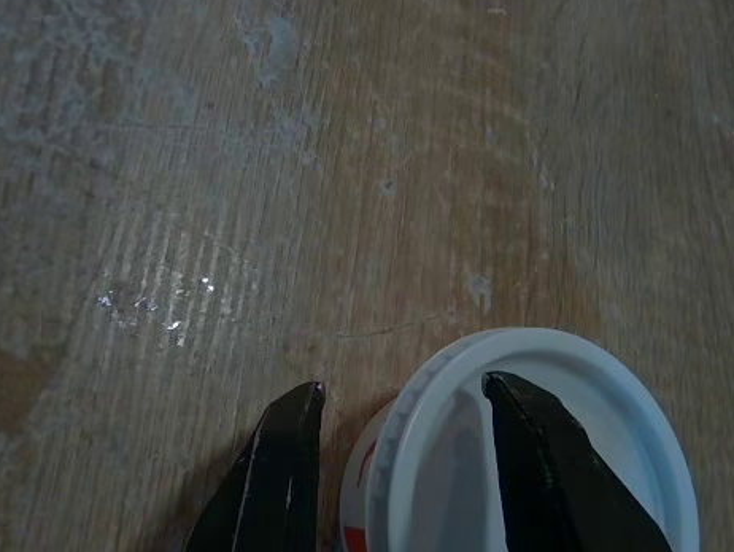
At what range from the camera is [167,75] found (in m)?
0.154

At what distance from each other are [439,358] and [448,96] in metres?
0.104

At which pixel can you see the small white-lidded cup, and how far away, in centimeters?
[459, 517], 10.8 centimeters

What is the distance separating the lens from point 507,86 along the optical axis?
0.202 meters

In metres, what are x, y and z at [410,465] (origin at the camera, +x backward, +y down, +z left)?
(-0.097, 0.029, -0.007)

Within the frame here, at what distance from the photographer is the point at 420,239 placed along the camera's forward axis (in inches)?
6.79

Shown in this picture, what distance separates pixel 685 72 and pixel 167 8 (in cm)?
18.8

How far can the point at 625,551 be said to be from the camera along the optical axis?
0.070 meters

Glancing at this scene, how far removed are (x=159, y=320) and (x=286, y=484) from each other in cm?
7.1

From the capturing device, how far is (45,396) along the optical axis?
12.3 cm

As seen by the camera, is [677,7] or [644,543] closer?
[644,543]

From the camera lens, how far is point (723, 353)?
0.690ft

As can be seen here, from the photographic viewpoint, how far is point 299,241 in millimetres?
157

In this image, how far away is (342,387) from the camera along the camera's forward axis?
0.151 meters

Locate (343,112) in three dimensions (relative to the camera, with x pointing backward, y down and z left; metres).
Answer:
(-0.173, -0.044, 0.006)

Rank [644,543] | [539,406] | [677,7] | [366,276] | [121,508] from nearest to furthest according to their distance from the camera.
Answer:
[644,543] < [539,406] < [121,508] < [366,276] < [677,7]

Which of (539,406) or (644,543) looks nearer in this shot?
(644,543)

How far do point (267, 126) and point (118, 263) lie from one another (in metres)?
0.052
